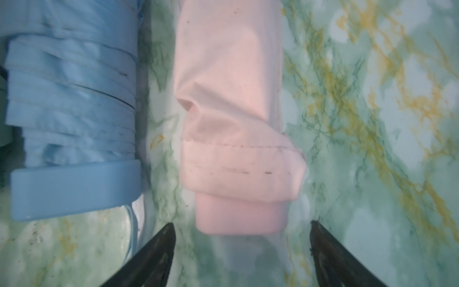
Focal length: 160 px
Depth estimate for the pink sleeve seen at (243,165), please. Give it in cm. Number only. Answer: 7
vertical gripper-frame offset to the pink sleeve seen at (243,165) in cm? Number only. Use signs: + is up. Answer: 5
